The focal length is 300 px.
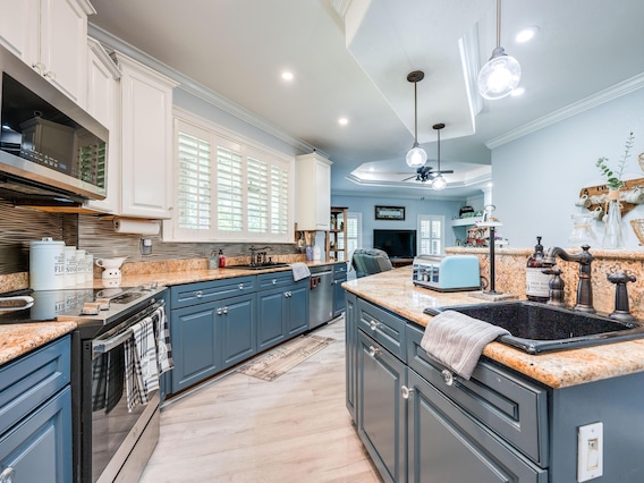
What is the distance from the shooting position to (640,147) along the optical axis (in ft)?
8.68

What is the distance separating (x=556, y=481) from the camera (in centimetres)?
61

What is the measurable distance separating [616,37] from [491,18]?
103 centimetres

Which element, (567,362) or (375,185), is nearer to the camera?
(567,362)

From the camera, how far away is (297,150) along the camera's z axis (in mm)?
4615

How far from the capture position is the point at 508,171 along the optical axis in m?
4.12

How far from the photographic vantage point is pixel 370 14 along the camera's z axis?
1752 mm

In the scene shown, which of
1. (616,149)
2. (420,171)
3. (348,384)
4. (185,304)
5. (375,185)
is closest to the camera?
(348,384)

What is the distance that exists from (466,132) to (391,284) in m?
2.85

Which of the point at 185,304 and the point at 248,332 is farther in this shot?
the point at 248,332

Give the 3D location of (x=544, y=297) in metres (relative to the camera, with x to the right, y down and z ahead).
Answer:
(0.95, 0.24, 1.22)

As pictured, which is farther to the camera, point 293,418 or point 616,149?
point 616,149

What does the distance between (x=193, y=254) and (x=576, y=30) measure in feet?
12.2

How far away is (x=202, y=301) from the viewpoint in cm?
242

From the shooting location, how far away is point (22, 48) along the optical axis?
1.37m

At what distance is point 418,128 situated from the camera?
373 centimetres

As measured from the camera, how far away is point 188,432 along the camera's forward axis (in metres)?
1.94

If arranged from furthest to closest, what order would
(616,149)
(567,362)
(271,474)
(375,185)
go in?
(375,185) > (616,149) > (271,474) > (567,362)

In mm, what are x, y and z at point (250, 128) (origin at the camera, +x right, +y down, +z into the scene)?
(-879, -1393, 3735)

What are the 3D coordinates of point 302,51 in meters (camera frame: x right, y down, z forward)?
(-0.15, -1.55, 2.44)

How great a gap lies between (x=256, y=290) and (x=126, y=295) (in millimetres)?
1373

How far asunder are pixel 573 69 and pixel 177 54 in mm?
3440

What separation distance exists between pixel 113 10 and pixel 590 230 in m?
3.12
